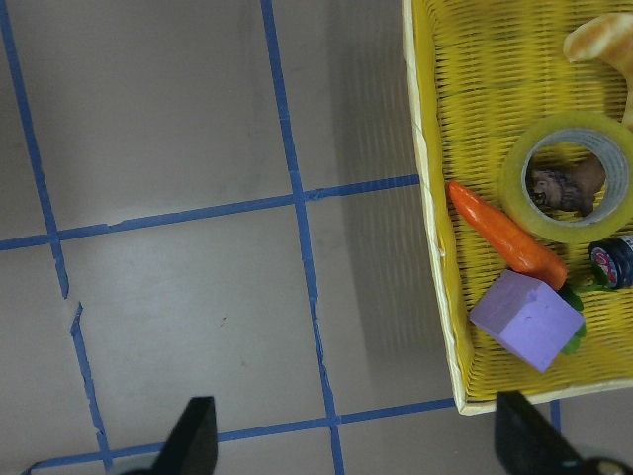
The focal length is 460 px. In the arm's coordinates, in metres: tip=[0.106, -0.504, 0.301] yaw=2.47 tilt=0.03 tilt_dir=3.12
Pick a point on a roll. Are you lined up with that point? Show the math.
Roll: at (596, 133)
Spot straight below the gripper: (326, 271)
Error right in the picture ≈ 0.223 m
Error up in the picture ≈ 0.121 m
Picture right, in the arm's axes = (cos(yaw), sin(yaw)) = (cos(2.47), sin(2.47)) = (-0.783, 0.622)
Picture up, in the arm's axes = (-sin(yaw), cos(yaw)) = (-0.622, -0.783)
Move = error right · picture right + error up · picture up = 0.223 · (-0.783, 0.622) + 0.121 · (-0.622, -0.783) = (-0.250, 0.044) m
Goal = tip + move = (0.106, -0.504) + (-0.250, 0.044) = (-0.144, -0.460) m
Distance to move = √((-0.250)² + 0.044²) = 0.254 m
Lined up (within 0.02 m)? 0.254 ≥ 0.02, so no
